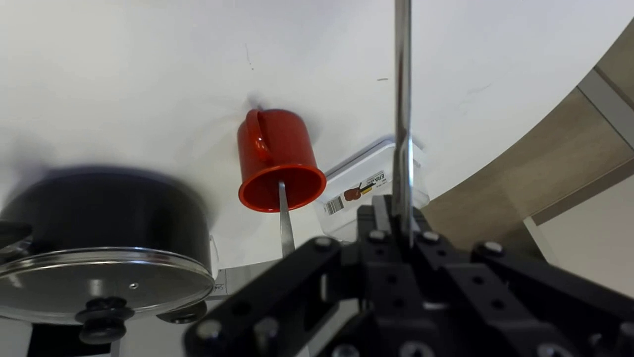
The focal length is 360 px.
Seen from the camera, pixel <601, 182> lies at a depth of 2.83 meters.
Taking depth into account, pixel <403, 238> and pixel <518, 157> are 2.42 meters apart.
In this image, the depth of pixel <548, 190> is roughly 2.76 meters.
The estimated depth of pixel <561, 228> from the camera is 3.05 meters.
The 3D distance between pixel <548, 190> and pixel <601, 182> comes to 0.46 meters.
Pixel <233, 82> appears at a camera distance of 0.34 meters.
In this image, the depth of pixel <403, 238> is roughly 0.14 meters.
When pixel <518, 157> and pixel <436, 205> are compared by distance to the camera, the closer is pixel <518, 157>.
